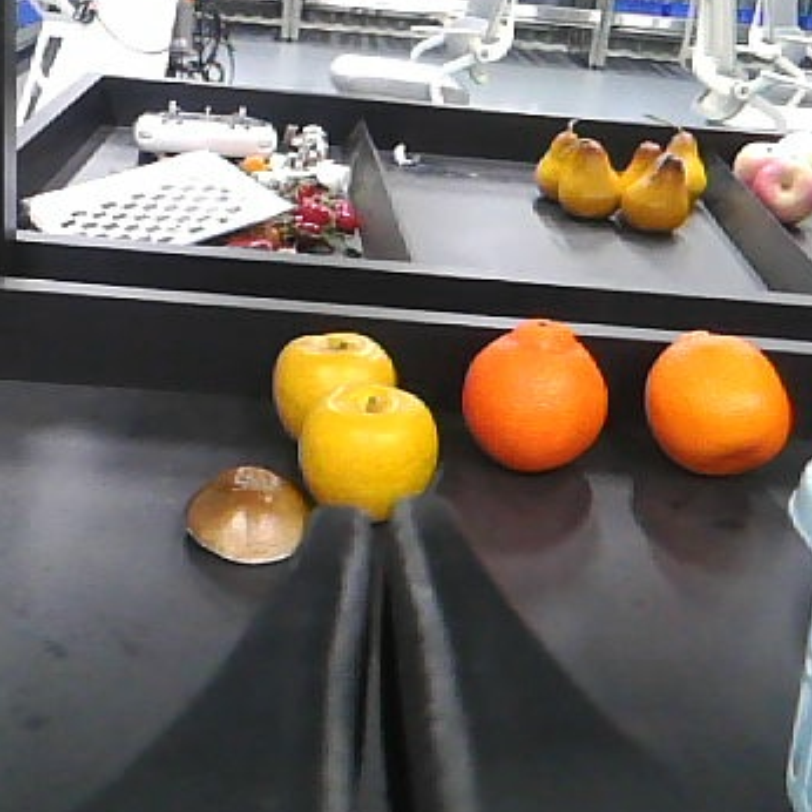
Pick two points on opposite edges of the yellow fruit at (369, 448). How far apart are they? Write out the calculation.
True size ≈ 7.8 cm
Endpoints: (302, 428), (435, 469)
Size in the image = √((435 - 302)² + (469 - 428)²) = 139 px
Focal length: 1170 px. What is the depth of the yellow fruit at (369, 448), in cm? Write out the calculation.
Depth = focal length · true size / size in the image = 1170 · 7.8 / 139 = 65.7 cm
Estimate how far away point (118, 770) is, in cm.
46.5
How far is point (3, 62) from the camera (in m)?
0.801
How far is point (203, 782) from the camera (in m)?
0.071
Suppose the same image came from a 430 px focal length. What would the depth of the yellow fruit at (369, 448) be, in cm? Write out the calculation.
Depth = focal length · true size / size in the image = 430 · 7.8 / 139 = 24.1 cm
